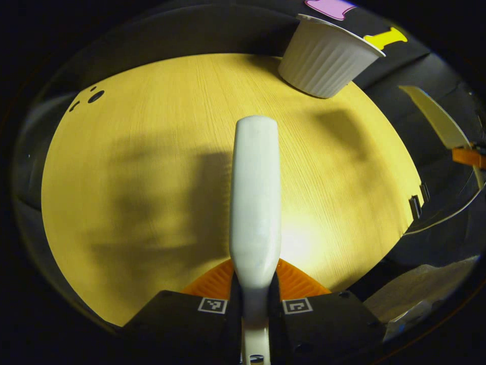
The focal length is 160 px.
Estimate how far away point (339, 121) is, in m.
0.31
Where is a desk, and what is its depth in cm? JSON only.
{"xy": [131, 178], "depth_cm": 17.8}
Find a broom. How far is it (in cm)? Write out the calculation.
Location: (255, 202)
Edge pixels: (229, 240), (281, 240)
Size in pixels = 281 - 229 = 52 px
Physical size ≈ 3.3 cm
Distance from the camera = focal length * physical size / size in pixels = 160 * 3.3 / 52 = 10.2 cm
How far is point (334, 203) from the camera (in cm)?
24.0
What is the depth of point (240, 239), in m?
0.10
